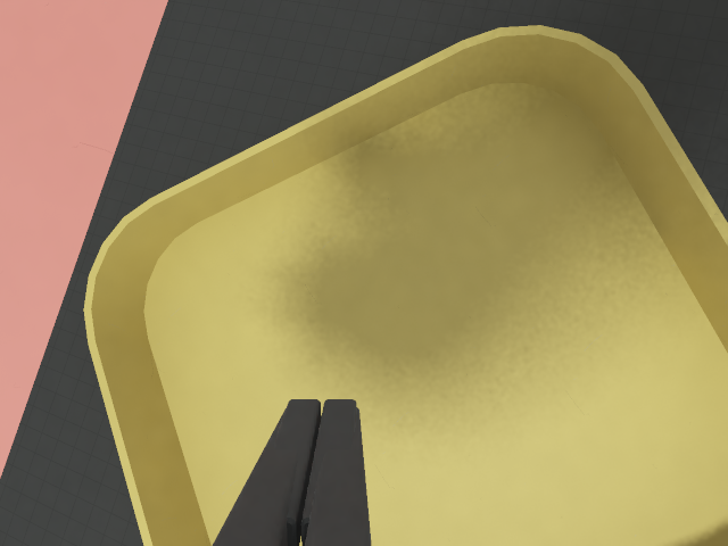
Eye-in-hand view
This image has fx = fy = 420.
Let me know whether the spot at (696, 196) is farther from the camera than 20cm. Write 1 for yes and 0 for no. 0
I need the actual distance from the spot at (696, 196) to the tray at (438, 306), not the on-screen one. 10.7cm
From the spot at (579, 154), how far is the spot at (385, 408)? 15.0cm
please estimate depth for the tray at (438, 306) 19.8cm
